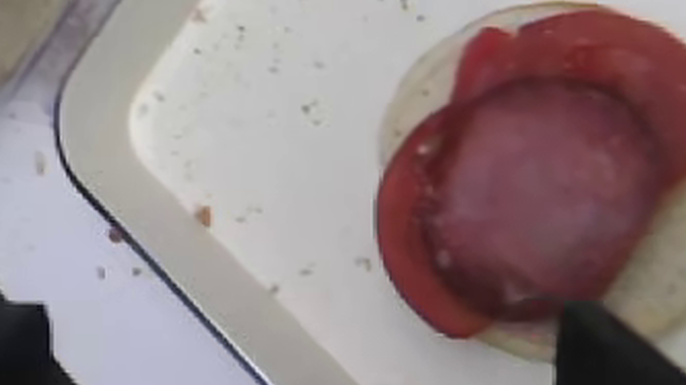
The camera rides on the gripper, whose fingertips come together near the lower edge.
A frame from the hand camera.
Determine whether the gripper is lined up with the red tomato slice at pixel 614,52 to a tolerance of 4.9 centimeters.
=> no
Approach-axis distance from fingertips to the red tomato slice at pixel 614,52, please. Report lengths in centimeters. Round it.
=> 13
